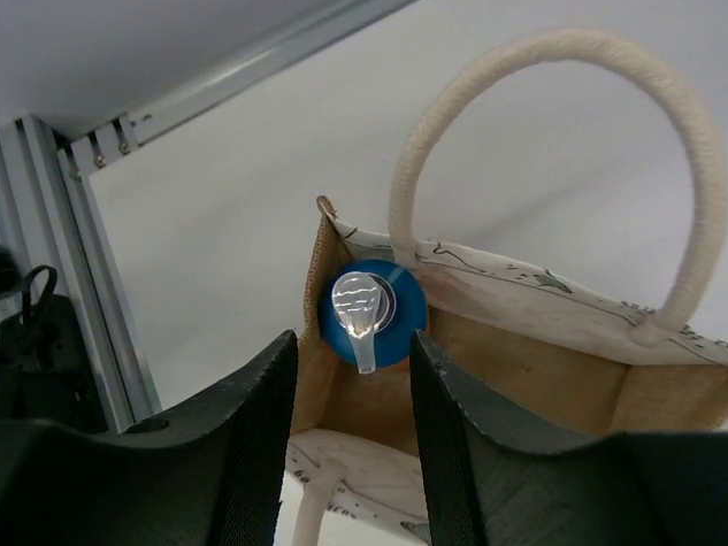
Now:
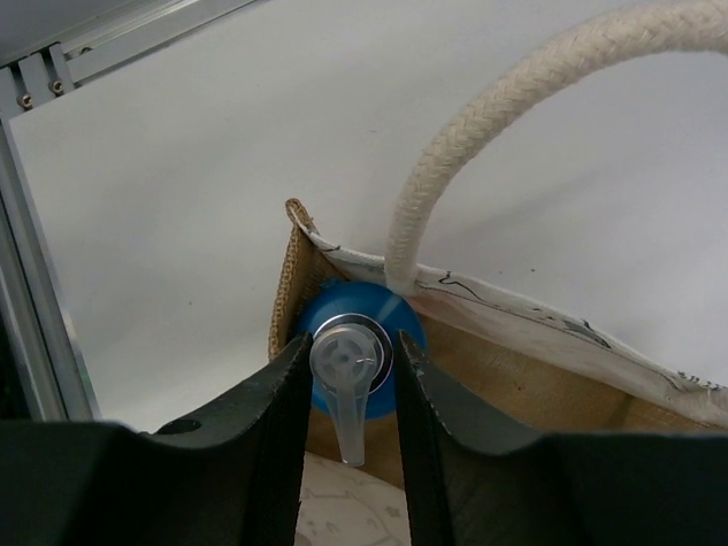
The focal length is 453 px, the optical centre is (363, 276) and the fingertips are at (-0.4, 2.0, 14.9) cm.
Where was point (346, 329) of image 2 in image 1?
[359, 278]
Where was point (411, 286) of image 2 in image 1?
[413, 259]
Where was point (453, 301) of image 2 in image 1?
[451, 277]
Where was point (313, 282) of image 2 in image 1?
[337, 266]
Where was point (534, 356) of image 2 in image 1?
[534, 336]
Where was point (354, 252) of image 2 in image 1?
[367, 231]
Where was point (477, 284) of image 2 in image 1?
[462, 249]
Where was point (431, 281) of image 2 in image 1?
[428, 253]
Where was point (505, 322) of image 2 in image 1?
[495, 291]
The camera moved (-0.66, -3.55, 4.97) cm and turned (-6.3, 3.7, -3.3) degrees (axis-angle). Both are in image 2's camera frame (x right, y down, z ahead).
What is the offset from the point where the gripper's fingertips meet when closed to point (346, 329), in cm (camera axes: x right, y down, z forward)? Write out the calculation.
Match in image 1: (359, 278)
Lens distortion: small
With the camera's turn undone = (359, 278) rotated by (6.3, -3.7, 3.3) degrees = (331, 227)
Shift in y = 227 - 329 = -102 px
Pixels from centre = 227 - 276 = -49 px
Depth = (focal length · move down - pixels from centre · move ahead) / shift = (453 · (-3.55) - (-49) · 4.97) / (-102) = (-1608.15 - (-243.53)) / (-102) = -1364.62 / (-102) = 13.4 cm
Right of the camera = (x - centre x) · depth / focal length = (346 - 363) · 13.4 / 453 = -0.5 cm
Down from the camera = (y - centre y) · depth / focal length = (329 - 276) · 13.4 / 453 = 1.6 cm
Offset = (right, down, depth) - fingertips = (-0.5, 1.6, 13.4) - (-0.4, 2.0, 14.9) = (-0.1, -0.4, -1.5) cm
Between the fingers? maybe
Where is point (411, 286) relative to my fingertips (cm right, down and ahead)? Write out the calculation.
Match in image 1: (413, 259)
Lens distortion: small
With the camera's turn undone = (413, 259) rotated by (6.3, -3.7, 3.3) degrees = (386, 211)
Shift in y = 211 - 286 = -75 px
Pixels from centre = 211 - 276 = -65 px
Depth = (focal length · move down - pixels from centre · move ahead) / shift = (453 · (-3.55) - (-65) · 4.97) / (-75) = (-1608.15 - (-323.05)) / (-75) = -1285.1 / (-75) = 17.1 cm
Right of the camera = (x - centre x) · depth / focal length = (411 - 363) · 17.1 / 453 = 1.8 cm
Down from the camera = (y - centre y) · depth / focal length = (286 - 276) · 17.1 / 453 = 0.4 cm
Offset = (right, down, depth) - fingertips = (1.8, 0.4, 17.1) - (-0.4, 2.0, 14.9) = (2.2, -1.6, 2.2) cm
Between the fingers? no
